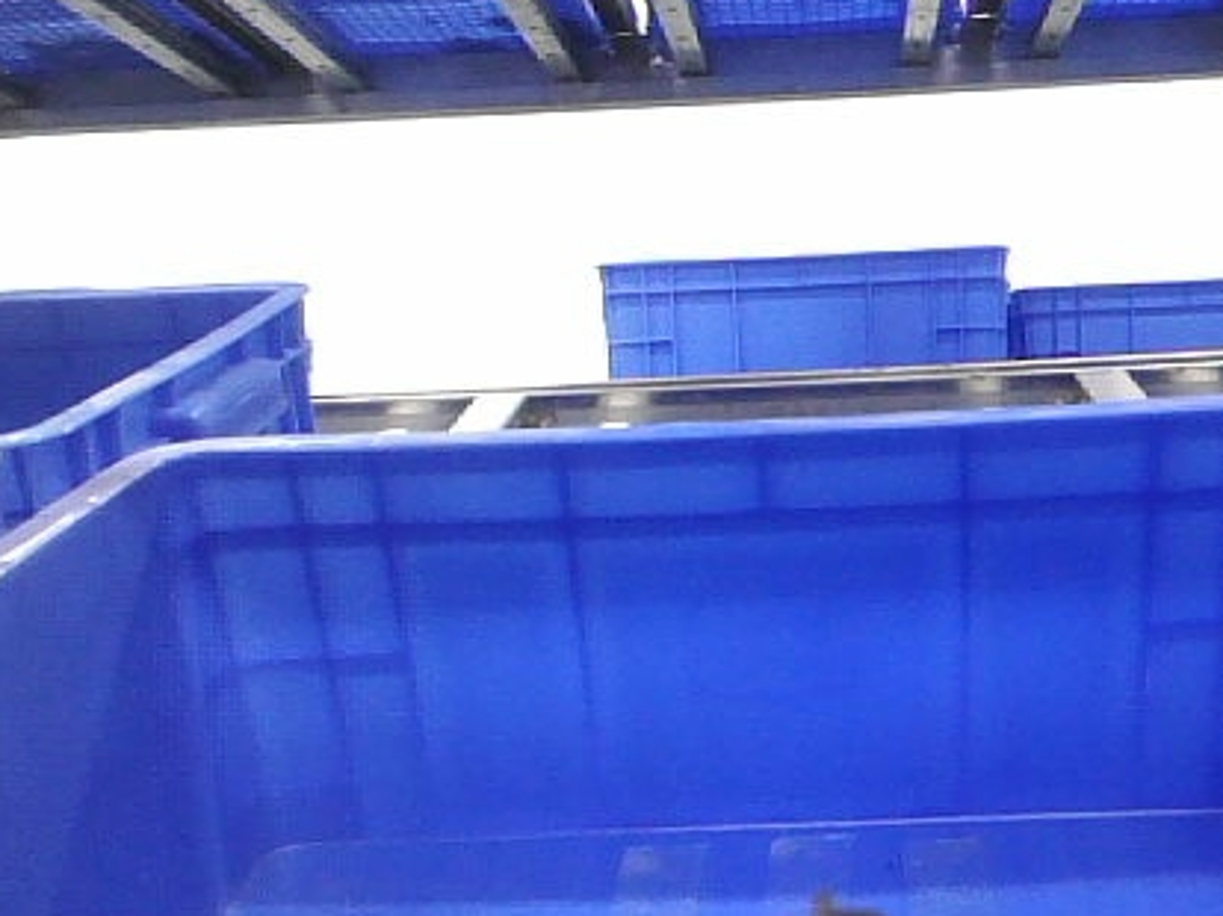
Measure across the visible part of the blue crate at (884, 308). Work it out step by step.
Real size ≈ 42.4 cm
Opposite edges: (608, 322), (1006, 303)
Size in pixels = √((1006 − 608)² + (322 − 303)²) = 398 px
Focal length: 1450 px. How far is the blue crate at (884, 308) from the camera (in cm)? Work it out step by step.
Distance = focal length × real size ÷ size in pixels = 1450 × 42.4 ÷ 398 = 154.5 cm
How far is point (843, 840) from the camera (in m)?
0.548
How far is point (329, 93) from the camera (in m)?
2.078
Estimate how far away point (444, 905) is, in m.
0.524
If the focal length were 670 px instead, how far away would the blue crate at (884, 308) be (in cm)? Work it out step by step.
Distance = focal length × real size ÷ size in pixels = 670 × 42.4 ÷ 398 = 71.4 cm
